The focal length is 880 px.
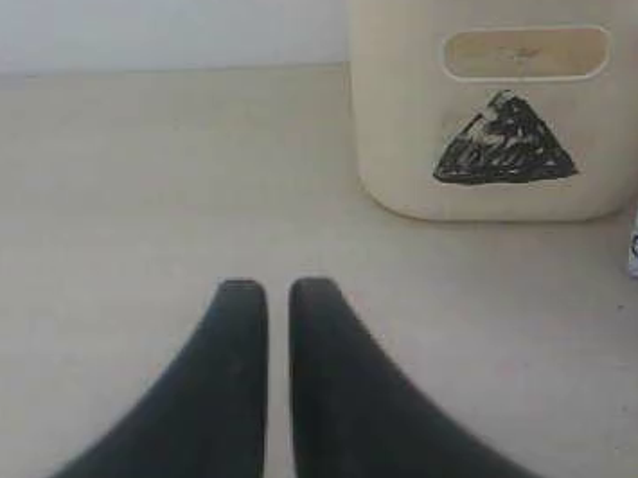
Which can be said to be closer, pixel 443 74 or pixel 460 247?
pixel 443 74

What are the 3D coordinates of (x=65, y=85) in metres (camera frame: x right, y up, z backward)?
(-0.188, 0.113, -0.641)

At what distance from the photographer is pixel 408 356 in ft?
1.318

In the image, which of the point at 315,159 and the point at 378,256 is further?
the point at 315,159

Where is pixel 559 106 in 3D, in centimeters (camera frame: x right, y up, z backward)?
(11.6, 6.4, -42.9)

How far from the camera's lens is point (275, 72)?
2.134 ft

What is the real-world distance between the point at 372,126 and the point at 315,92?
0.163 m

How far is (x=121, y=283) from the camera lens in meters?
0.446

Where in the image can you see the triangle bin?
(507, 42)

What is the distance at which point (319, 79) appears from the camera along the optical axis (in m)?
0.640

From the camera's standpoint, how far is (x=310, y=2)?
644 mm

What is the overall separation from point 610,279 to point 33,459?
0.908 feet

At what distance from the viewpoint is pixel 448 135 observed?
44.1 centimetres

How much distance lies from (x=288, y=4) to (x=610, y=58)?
29.2 cm

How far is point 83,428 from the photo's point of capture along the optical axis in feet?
1.212

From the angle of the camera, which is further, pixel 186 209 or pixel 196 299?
pixel 186 209

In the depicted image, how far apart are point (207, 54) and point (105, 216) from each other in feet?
0.705

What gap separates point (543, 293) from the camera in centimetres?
43.7
